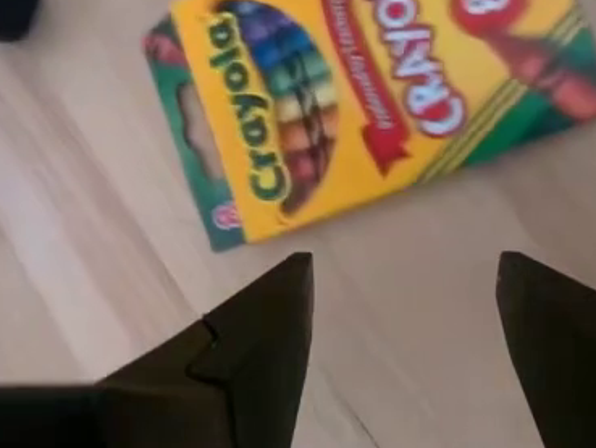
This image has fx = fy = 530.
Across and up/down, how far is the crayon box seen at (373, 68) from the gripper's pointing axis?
left by 0.3 in and up by 1.5 in
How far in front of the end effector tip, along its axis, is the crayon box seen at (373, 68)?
approximately 1.4 in
